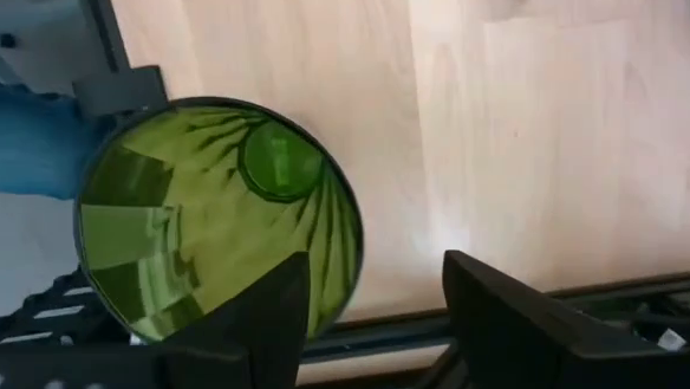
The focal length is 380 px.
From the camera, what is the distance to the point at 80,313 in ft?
1.075

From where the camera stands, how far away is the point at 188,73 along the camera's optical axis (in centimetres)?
25.7

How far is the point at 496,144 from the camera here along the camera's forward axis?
0.900 feet

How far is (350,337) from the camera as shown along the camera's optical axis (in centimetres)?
30.0

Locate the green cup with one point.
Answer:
(214,211)

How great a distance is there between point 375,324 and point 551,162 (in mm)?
181

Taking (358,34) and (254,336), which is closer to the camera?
(254,336)

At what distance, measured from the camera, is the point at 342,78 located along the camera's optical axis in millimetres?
260

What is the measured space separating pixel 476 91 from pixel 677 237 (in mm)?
199

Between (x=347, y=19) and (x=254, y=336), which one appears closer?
(x=254, y=336)

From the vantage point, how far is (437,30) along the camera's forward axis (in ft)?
0.831

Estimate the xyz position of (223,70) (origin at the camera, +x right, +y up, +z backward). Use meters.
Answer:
(-0.082, 0.084, -0.257)

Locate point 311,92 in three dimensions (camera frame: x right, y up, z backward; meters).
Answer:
(-0.023, 0.069, -0.262)

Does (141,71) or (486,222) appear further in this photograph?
(486,222)

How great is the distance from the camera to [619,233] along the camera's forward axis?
0.295 metres

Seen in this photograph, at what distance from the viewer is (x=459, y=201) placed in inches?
11.22

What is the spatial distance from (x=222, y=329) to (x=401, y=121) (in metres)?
0.227

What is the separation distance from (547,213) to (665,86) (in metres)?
0.114
